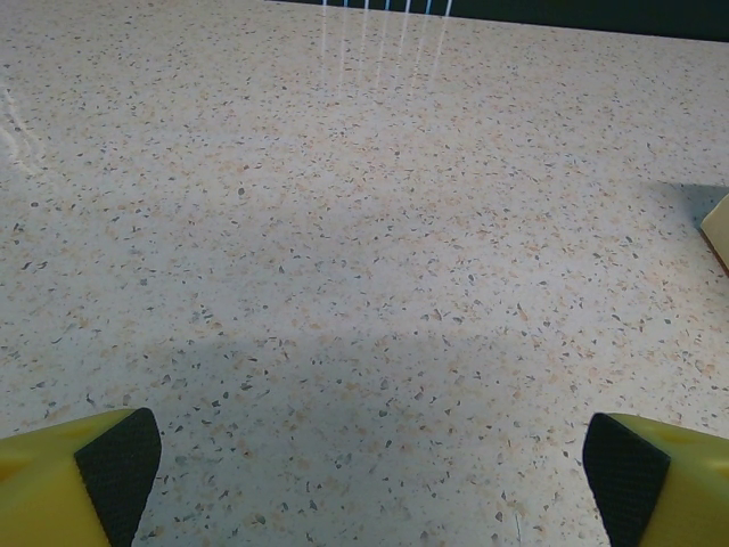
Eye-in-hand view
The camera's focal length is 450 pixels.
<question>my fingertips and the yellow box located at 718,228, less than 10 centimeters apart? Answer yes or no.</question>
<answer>No.</answer>
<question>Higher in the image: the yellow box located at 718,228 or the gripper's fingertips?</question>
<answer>The yellow box located at 718,228.</answer>
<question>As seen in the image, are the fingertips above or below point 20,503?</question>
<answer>Above.</answer>
